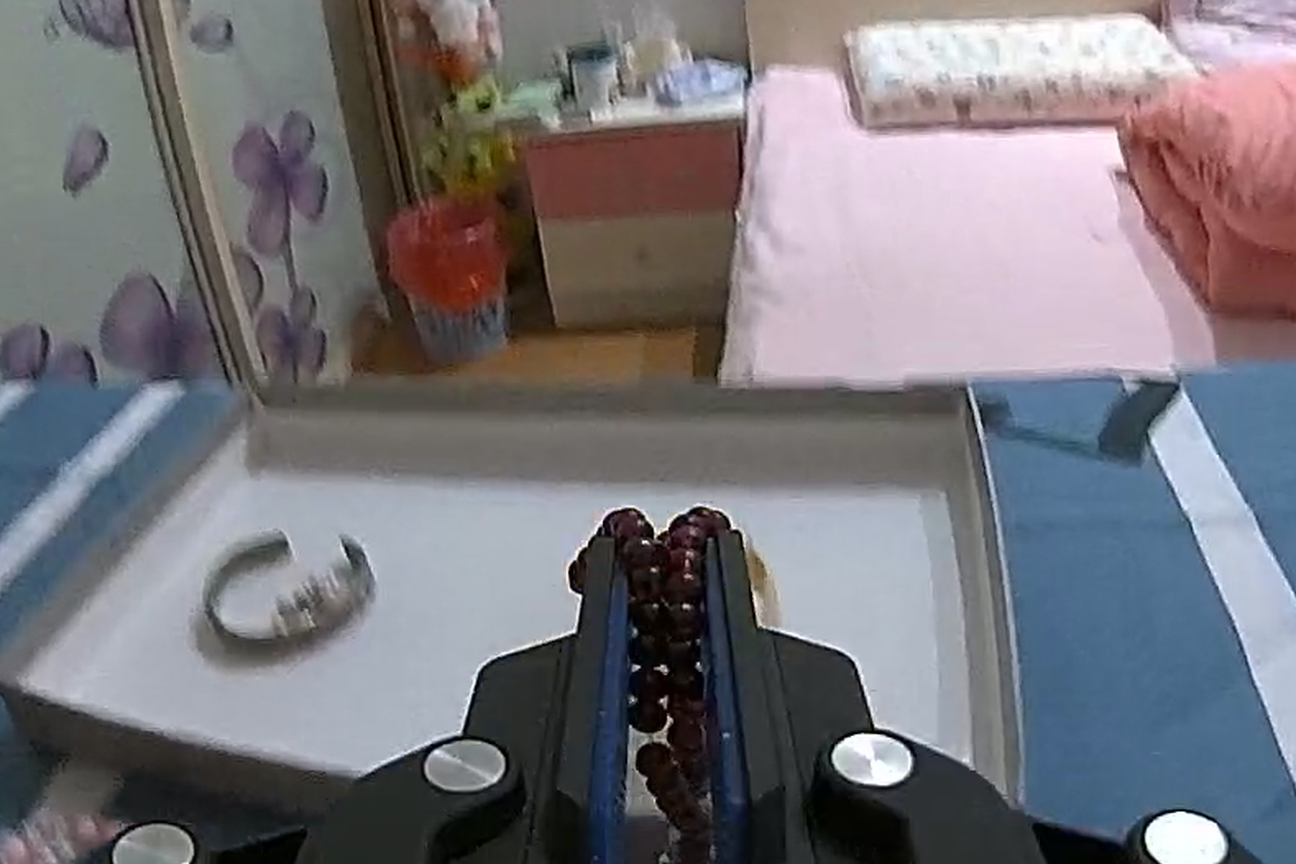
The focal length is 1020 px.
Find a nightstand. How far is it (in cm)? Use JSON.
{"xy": [634, 199], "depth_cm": 206.7}
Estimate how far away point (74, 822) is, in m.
0.256
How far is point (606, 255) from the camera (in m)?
2.130
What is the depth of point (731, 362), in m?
1.172
